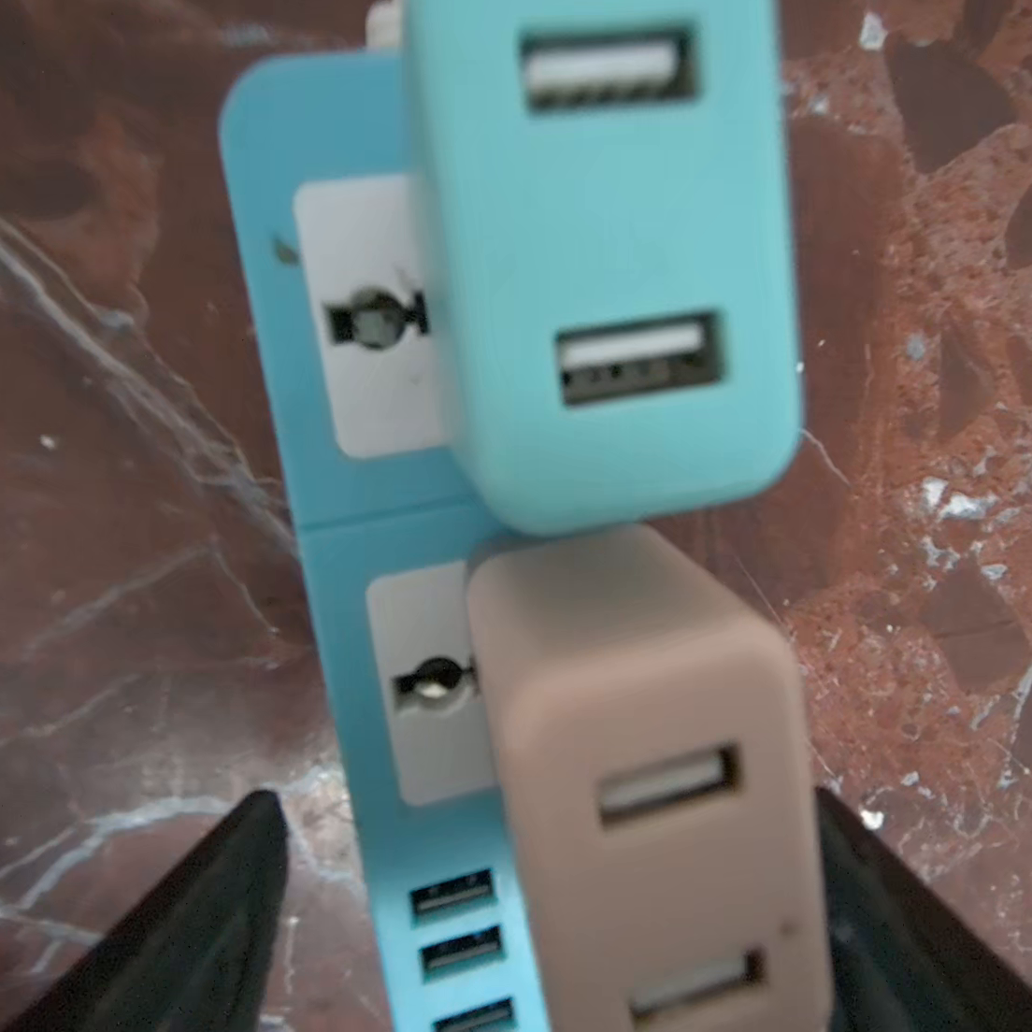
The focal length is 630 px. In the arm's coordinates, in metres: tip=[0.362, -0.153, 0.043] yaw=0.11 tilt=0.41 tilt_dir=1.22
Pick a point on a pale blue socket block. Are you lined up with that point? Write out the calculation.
Pale blue socket block: pixel (603, 211)
Where the gripper would land: (502, 719)
Offset right in the image: about -0.003 m
Offset up in the image: about 0.072 m
Image right, in the arm's axes = (cos(yaw), sin(yaw)) = (cos(0.11), sin(0.11)) = (0.994, 0.110)
Image up, in the arm's axes = (-sin(yaw), cos(yaw)) = (-0.110, 0.994)
Move = offset right * image right + offset up * image up = -0.003 * (0.994, 0.110) + 0.072 * (-0.110, 0.994) = (-0.011, 0.071) m
New position = tip + move = (0.362, -0.153) + (-0.011, 0.071) = (0.351, -0.082) m
Distance to move = sqrt((-0.011)^2 + 0.071^2) = 0.072 m
Lined up (within 0.02 m)? 0.072 >= 0.02, so no
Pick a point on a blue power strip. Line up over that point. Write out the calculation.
Blue power strip: pixel (391, 515)
Where the gripper would land: (502, 719)
Offset right in the image: about -0.019 m
Offset up in the image: about 0.045 m
Image right, in the arm's axes = (cos(yaw), sin(yaw)) = (cos(0.11), sin(0.11)) = (0.994, 0.110)
Image up, in the arm's axes = (-sin(yaw), cos(yaw)) = (-0.110, 0.994)
Move = offset right * image right + offset up * image up = -0.019 * (0.994, 0.110) + 0.045 * (-0.110, 0.994) = (-0.024, 0.043) m
New position = tip + move = (0.362, -0.153) + (-0.024, 0.043) = (0.338, -0.110) m
Distance to move = sqrt((-0.024)^2 + 0.043^2) = 0.049 m
Lined up to begin with (within 0.02 m)? 0.049 >= 0.02, so no
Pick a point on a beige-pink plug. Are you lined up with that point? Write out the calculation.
Beige-pink plug: pixel (640, 683)
Where the gripper would land: (502, 719)
Offset right in the image: about 0.000 m
Offset up in the image: about 0.039 m
Image right, in the arm's axes = (cos(yaw), sin(yaw)) = (cos(0.11), sin(0.11)) = (0.994, 0.110)
Image up, in the arm's axes = (-sin(yaw), cos(yaw)) = (-0.110, 0.994)
Move = offset right * image right + offset up * image up = 0.000 * (0.994, 0.110) + 0.039 * (-0.110, 0.994) = (-0.004, 0.039) m
New position = tip + move = (0.362, -0.153) + (-0.004, 0.039) = (0.358, -0.114) m
Distance to move = sqrt((-0.004)^2 + 0.039^2) = 0.039 m
Lined up (within 0.02 m)? 0.039 >= 0.02, so no
